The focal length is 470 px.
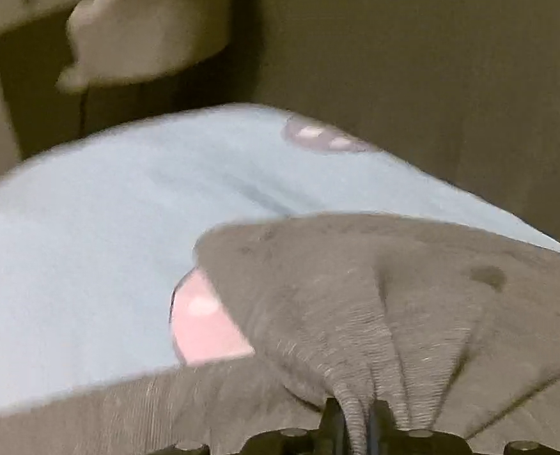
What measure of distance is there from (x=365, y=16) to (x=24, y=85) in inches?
37.08

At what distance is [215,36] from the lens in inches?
50.62

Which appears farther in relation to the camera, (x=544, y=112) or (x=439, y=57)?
(x=439, y=57)

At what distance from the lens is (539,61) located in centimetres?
74.6

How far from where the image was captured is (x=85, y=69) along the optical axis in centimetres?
118.9

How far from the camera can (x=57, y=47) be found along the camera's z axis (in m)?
1.235

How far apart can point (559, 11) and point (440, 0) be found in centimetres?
25.8

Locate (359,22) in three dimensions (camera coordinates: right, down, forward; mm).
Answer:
(172, -497, 1073)

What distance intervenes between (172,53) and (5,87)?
50.0cm

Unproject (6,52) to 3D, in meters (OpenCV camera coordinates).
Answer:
(-0.775, -0.514, 1.140)

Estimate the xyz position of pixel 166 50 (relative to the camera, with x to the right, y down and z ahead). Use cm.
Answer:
(-30.8, -47.1, 119.9)

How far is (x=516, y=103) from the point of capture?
0.824 meters

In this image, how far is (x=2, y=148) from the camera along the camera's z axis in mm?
1213

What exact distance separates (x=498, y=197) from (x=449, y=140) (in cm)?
16.6

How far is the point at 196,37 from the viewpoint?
1223mm

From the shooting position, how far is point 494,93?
85.6cm

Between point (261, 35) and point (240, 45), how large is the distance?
13.0 centimetres

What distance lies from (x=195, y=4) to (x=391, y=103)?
0.572 m

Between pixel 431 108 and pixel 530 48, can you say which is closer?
pixel 530 48

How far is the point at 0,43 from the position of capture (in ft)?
3.650
